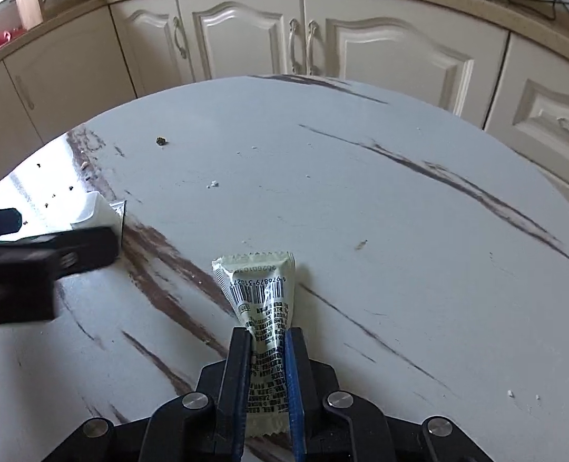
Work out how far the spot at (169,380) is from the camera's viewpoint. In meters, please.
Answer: Roughly 0.122m from the viewpoint.
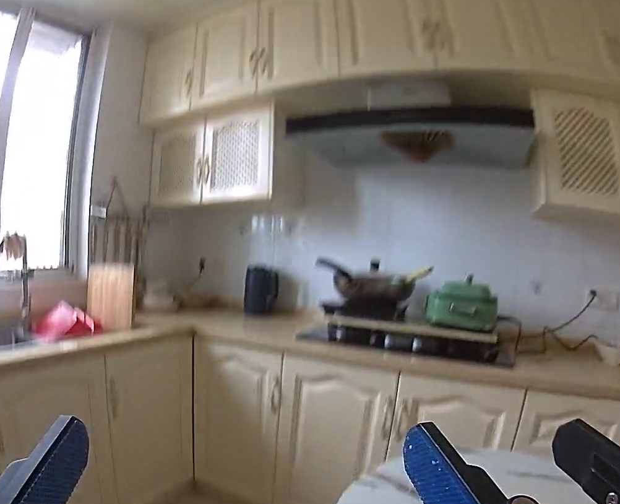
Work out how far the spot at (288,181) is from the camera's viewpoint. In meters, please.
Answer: Roughly 1.844m from the viewpoint.
